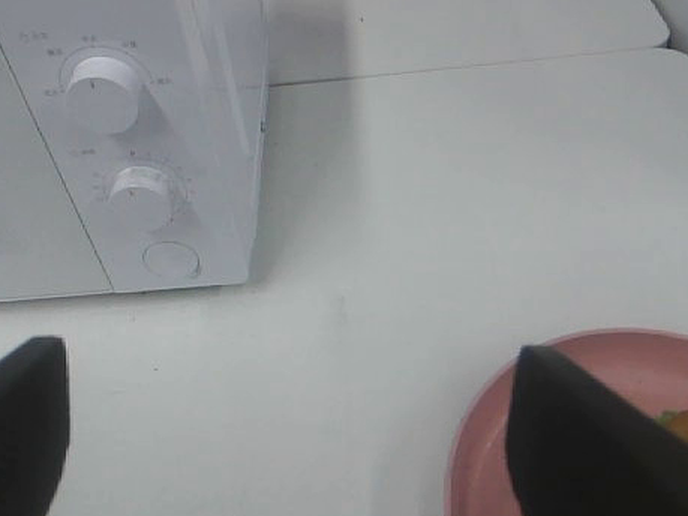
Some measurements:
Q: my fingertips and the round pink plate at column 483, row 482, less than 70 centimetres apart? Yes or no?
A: yes
